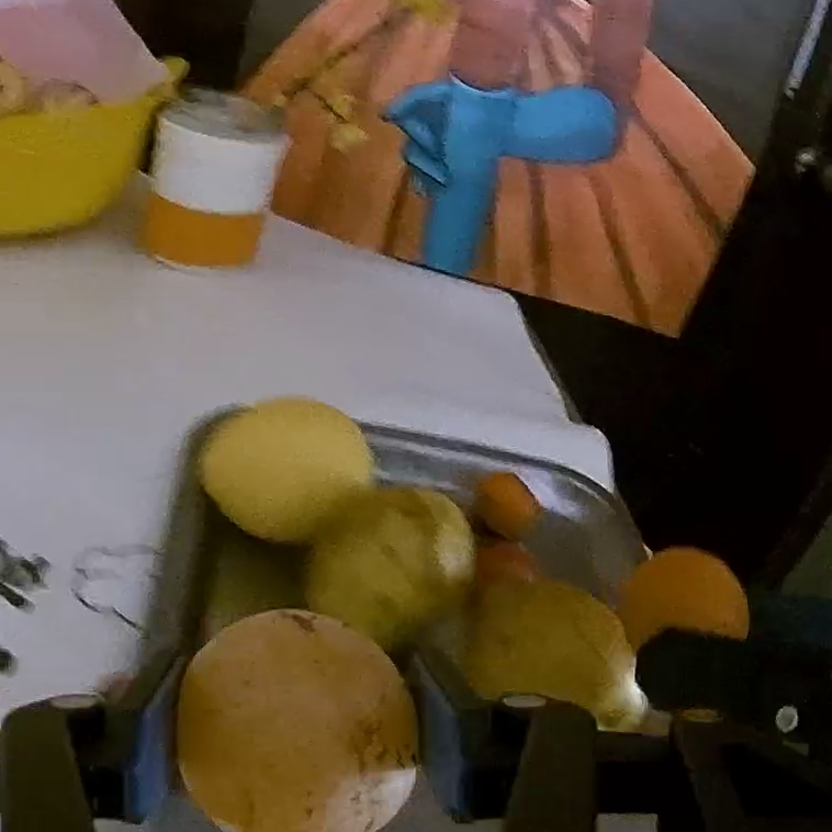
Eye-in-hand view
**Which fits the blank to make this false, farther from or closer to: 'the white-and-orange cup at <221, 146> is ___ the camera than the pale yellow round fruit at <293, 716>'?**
closer to

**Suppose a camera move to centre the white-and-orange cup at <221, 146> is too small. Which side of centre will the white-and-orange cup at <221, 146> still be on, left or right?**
left

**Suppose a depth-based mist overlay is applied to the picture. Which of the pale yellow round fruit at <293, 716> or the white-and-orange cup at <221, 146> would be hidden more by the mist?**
the white-and-orange cup

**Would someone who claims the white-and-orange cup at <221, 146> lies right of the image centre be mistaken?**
yes

